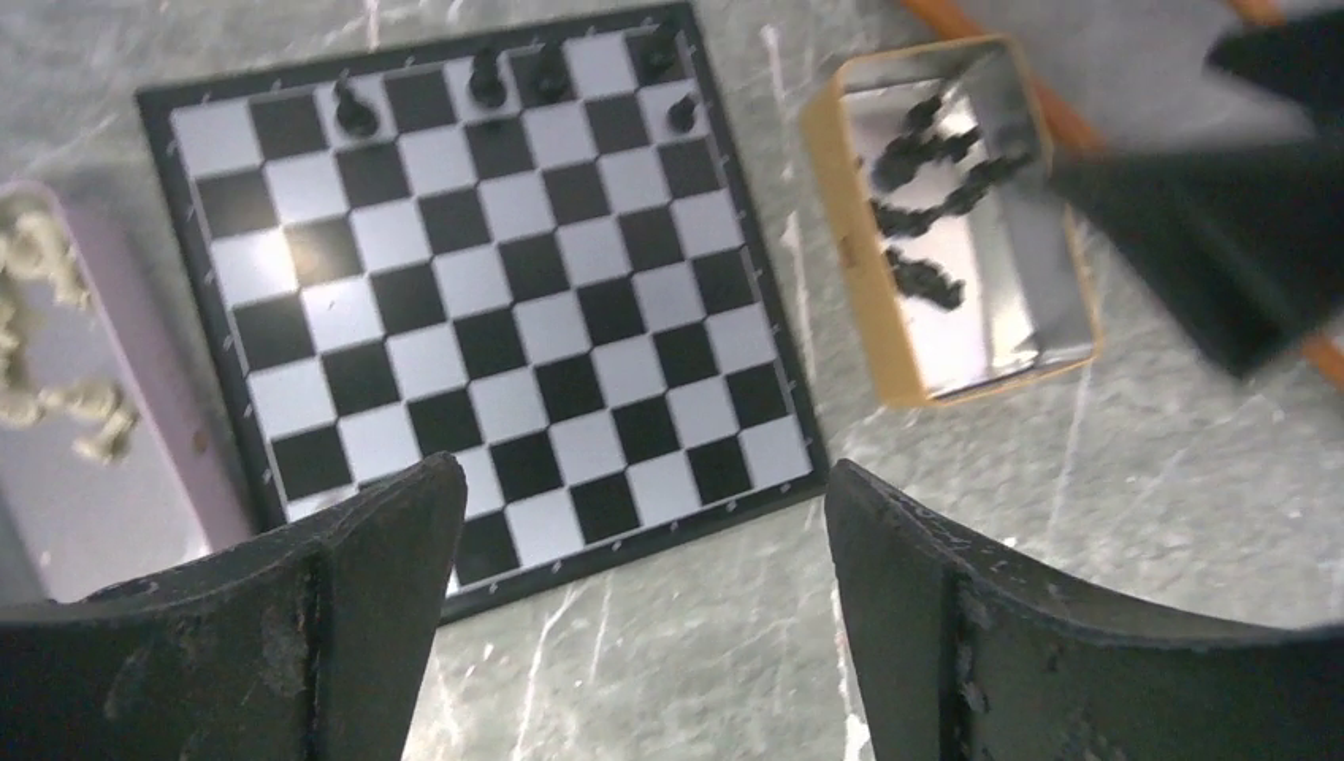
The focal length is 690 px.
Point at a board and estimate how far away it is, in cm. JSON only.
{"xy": [482, 276], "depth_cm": 34.4}
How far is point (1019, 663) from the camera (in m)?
0.07
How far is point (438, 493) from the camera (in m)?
0.13
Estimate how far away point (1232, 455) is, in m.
0.45
